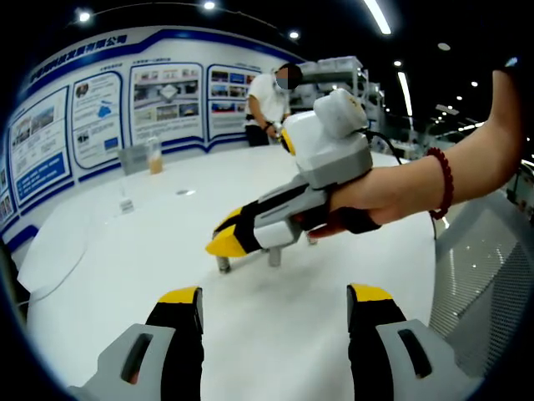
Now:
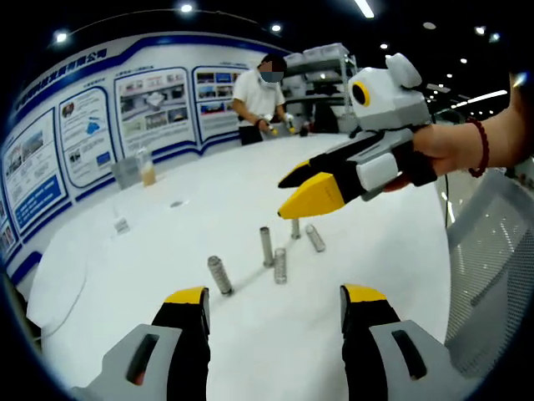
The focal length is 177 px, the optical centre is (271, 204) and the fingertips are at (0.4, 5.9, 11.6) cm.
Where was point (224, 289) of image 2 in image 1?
[222, 265]
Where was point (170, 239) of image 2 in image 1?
[173, 223]
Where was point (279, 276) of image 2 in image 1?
[274, 262]
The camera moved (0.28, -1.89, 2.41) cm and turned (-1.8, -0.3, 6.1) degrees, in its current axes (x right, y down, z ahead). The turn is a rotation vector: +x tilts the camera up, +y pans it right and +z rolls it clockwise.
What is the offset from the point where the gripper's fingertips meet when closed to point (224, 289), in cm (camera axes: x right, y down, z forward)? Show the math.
In image 1: (222, 265)
Lens distortion: too large to triangulate
Depth by eye ≈ 18.2 cm
Right of the camera ≈ -5.4 cm
Down from the camera ≈ 9.7 cm
From the fingertips = (right, down, depth) − fingertips = (-5.4, 9.7, 18.2) − (0.4, 5.9, 11.6) = (-5.8, 3.8, 6.6) cm
Is that point where the fingertips would close? no
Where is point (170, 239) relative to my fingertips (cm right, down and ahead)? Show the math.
In image 1: (173, 223)
Lens distortion: too large to triangulate
Depth by eye ≈ 29.8 cm
Right of the camera ≈ -19.4 cm
Down from the camera ≈ 6.6 cm
From the fingertips = (right, down, depth) − fingertips = (-19.4, 6.6, 29.8) − (0.4, 5.9, 11.6) = (-19.8, 0.7, 18.2) cm
Is that point where the fingertips would close? no
